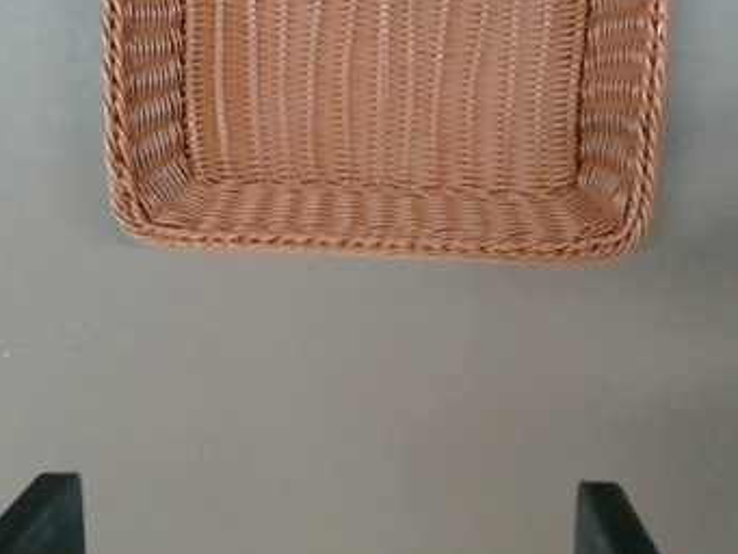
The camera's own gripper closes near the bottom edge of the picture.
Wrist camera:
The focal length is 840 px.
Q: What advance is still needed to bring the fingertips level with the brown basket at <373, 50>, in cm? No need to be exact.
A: about 42 centimetres
